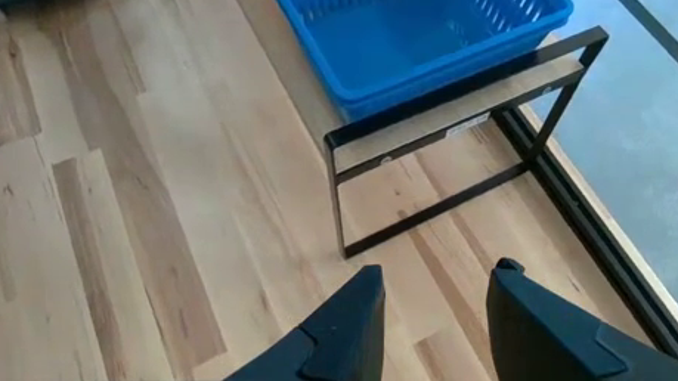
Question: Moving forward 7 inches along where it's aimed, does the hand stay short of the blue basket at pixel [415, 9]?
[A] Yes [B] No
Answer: A

